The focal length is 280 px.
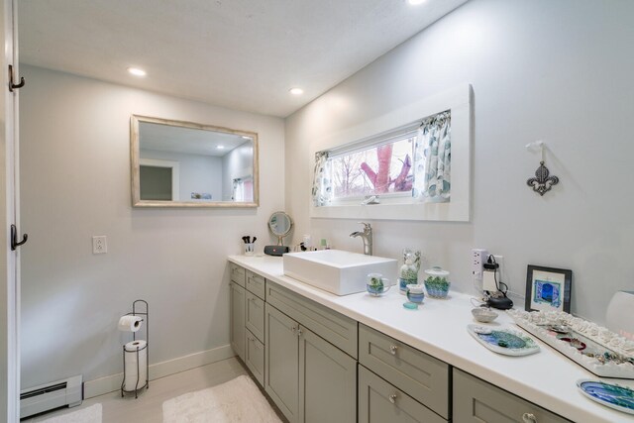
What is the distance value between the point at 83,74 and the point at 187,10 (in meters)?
1.24

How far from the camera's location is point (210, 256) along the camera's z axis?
2.56 metres

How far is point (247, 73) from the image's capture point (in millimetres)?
2064

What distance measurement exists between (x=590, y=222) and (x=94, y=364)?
311 centimetres

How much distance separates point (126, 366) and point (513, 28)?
10.2 ft

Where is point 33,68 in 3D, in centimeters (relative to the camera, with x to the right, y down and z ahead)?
(-197, -99, 194)

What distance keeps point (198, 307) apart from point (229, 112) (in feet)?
6.06

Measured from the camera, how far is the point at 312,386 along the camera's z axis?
1456 mm

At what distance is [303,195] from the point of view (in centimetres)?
270

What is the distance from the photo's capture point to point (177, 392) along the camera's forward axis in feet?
6.93

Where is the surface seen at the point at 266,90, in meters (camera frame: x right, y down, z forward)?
(-0.42, -1.01, 2.33)

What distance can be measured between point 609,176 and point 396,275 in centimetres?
99

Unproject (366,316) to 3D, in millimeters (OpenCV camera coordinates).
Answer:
(197, 421, 1117)

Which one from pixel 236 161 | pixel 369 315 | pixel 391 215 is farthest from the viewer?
pixel 236 161

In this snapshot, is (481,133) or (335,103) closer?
(481,133)

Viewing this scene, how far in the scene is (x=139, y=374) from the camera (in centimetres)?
209

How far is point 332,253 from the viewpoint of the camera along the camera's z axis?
2.10 m

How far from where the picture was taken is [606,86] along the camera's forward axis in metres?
0.98

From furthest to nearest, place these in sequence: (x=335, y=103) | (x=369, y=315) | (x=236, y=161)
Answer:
(x=236, y=161)
(x=335, y=103)
(x=369, y=315)

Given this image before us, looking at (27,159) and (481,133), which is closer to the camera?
(481,133)

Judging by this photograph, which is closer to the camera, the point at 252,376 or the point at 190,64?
the point at 190,64

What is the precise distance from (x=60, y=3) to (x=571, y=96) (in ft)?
7.68

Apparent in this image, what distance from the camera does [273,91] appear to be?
7.73ft
